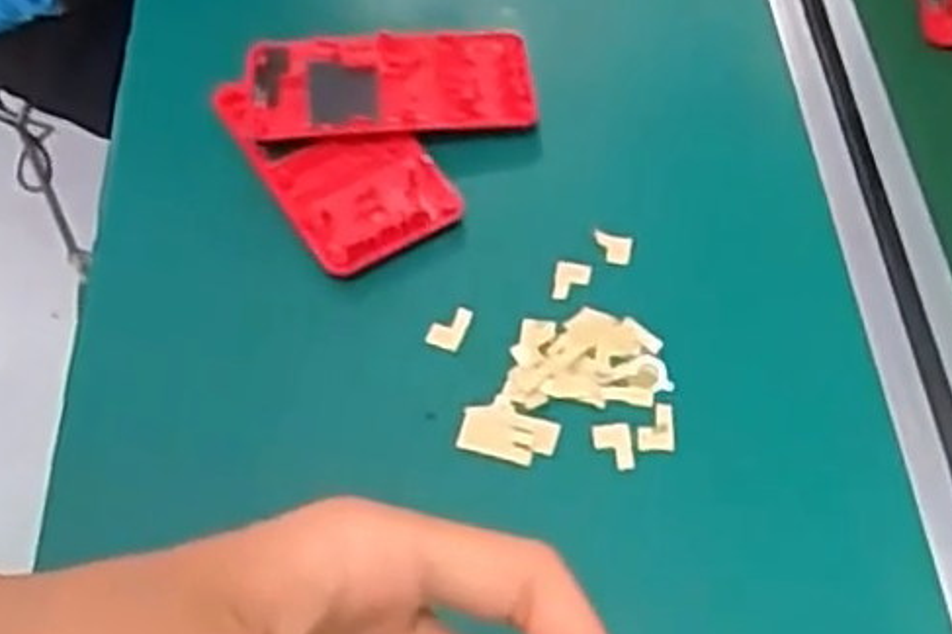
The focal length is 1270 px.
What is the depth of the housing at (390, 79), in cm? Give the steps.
Endpoints: (246, 92), (533, 77)
True size ≈ 12.5 cm
Size in the image = sqrt((533 - 246)^2 + (92 - 77)^2) = 287 px
Depth = focal length * true size / size in the image = 1270 * 12.5 / 287 = 55.3 cm
